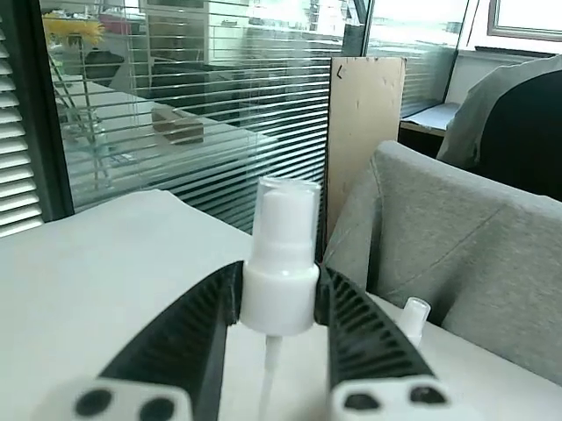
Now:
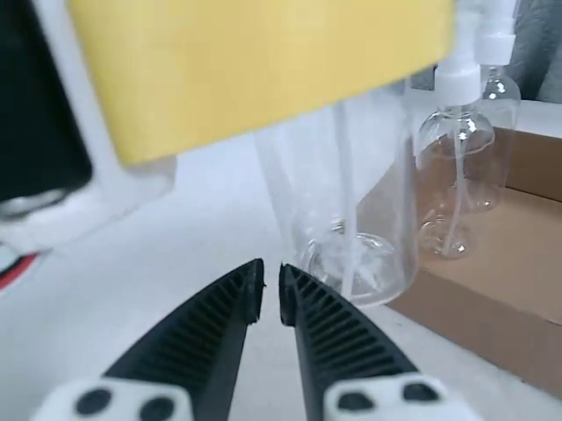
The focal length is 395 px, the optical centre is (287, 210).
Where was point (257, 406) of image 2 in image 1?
out of view
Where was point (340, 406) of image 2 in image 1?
on the gripper
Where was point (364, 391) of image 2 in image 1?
on the gripper
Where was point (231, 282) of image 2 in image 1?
on the gripper
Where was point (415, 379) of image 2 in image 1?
on the gripper
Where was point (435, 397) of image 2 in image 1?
on the gripper
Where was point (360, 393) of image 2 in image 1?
on the gripper
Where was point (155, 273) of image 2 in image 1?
out of view
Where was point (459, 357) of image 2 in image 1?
out of view
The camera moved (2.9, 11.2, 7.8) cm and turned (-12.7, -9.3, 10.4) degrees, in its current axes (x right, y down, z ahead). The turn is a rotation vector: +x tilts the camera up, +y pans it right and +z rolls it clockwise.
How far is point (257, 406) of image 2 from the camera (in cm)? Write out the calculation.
Match in image 1: out of view, so can't triangulate
Depth by eye ~ 21.1 cm
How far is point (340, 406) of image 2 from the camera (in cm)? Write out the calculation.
Match in image 1: it moves with the camera, so can't triangulate
Depth by eye ~ 7.2 cm
